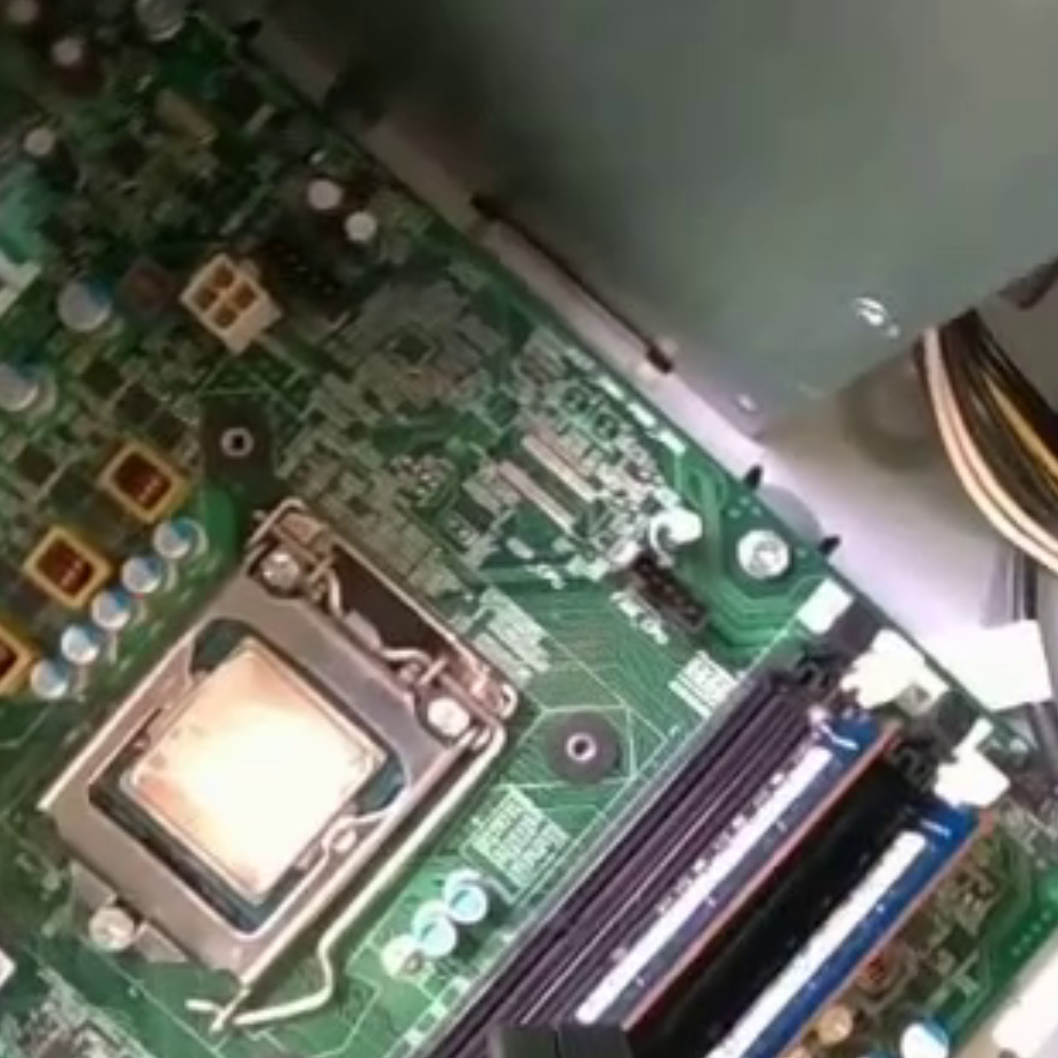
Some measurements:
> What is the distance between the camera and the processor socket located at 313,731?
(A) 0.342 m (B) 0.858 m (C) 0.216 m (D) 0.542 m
C
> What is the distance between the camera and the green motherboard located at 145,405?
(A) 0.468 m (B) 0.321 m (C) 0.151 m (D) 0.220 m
D
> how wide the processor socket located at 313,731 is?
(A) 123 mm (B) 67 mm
B
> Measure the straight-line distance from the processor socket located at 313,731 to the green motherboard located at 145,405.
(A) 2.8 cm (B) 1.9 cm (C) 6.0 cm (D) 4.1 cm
C
